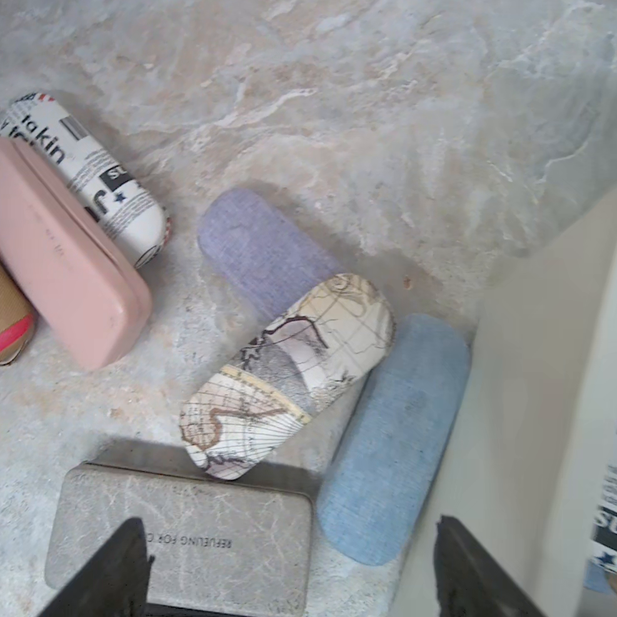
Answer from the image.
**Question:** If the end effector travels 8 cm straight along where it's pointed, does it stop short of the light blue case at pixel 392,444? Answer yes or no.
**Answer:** yes

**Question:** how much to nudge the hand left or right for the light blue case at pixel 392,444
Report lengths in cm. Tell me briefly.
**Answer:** Around 6.8 cm right.

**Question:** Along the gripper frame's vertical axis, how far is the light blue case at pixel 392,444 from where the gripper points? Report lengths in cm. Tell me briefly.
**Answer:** Move 11.3 cm down.

